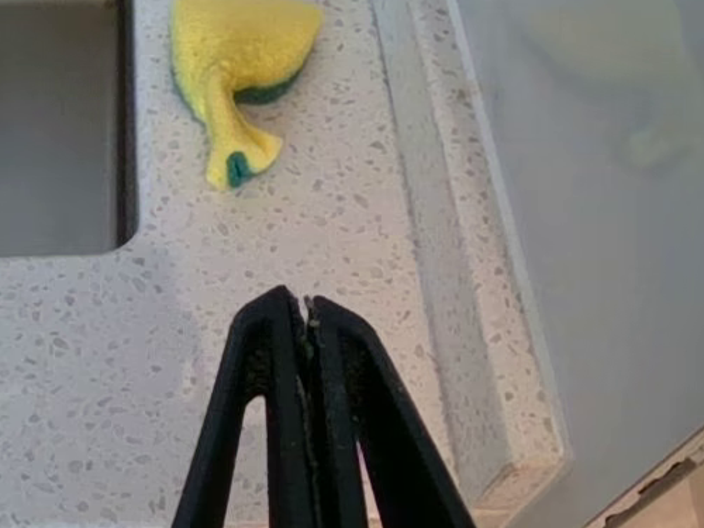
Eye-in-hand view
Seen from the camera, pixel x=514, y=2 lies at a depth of 306 millimeters.
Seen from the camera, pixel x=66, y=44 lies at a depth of 671 millimeters.
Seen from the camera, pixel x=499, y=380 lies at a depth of 282 millimeters.
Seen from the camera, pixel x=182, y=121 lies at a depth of 362 millimeters.
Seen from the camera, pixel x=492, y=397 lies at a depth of 283 millimeters.
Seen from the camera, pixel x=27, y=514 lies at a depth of 265 millimeters.
